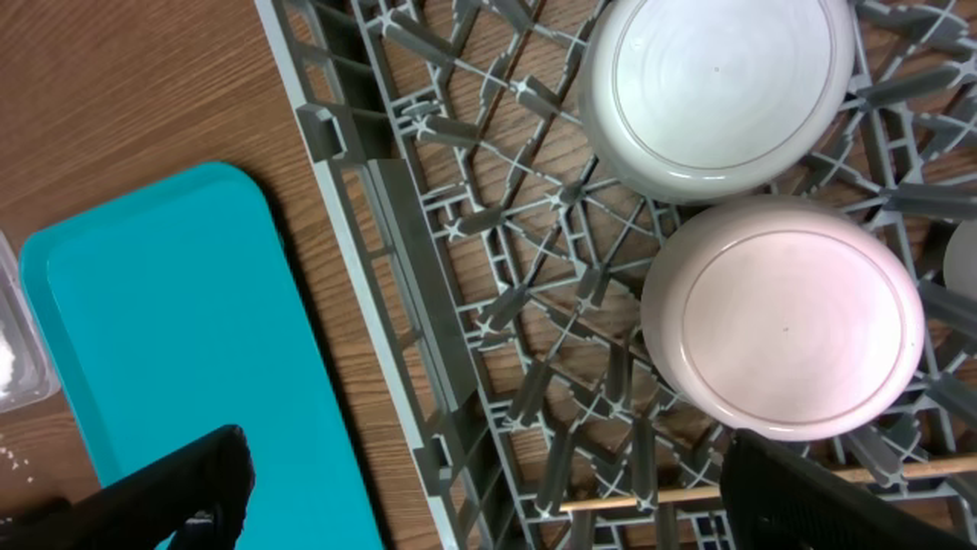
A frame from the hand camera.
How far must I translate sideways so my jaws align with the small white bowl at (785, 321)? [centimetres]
right 12.4 centimetres

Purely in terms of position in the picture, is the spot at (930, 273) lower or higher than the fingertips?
higher

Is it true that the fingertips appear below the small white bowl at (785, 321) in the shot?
yes

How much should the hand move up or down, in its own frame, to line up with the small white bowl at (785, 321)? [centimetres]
down 3.2 centimetres

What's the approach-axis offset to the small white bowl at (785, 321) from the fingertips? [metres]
0.106 metres

